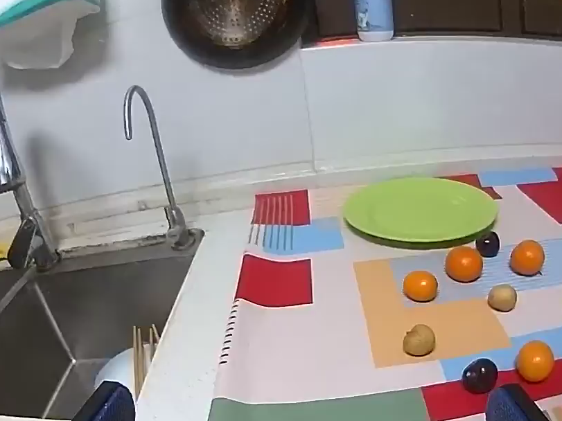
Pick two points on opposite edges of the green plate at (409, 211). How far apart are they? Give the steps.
Physical span ≈ 21.7 cm
Edge pixels: (343, 211), (497, 211)
Span in pixels = 497 − 343 = 154 px
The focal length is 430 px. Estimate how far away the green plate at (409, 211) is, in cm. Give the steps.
Distance = focal length × physical span / span in pixels = 430 × 21.7 / 154 = 60.6 cm
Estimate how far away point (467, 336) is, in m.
0.366
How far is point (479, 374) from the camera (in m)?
0.300
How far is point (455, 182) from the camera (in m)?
0.637
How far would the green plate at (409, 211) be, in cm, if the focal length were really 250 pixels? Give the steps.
Distance = focal length × physical span / span in pixels = 250 × 21.7 / 154 = 35.2 cm
